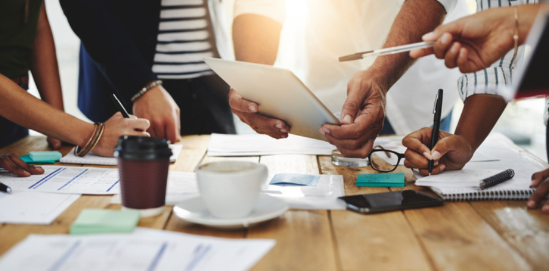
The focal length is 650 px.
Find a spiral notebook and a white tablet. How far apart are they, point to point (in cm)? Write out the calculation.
Spiral notebook: pixel (482, 171), depth: about 100.7 cm
White tablet: pixel (276, 95), depth: about 103.1 cm
Offset across the image: about 34.4 cm
Depth offset = 103.1 - 100.7 = 2.4 cm
Total distance = sqrt(offset across the image^2 + depth offset^2) = sqrt(34.4^2 + 2.4^2) = 34.5 cm
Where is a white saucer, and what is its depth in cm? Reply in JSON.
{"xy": [207, 220], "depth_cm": 77.2}
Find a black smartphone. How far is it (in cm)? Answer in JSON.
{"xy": [390, 201], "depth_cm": 88.7}
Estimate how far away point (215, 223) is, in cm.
77.1
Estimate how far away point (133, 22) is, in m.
1.474
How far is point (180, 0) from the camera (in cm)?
146.0
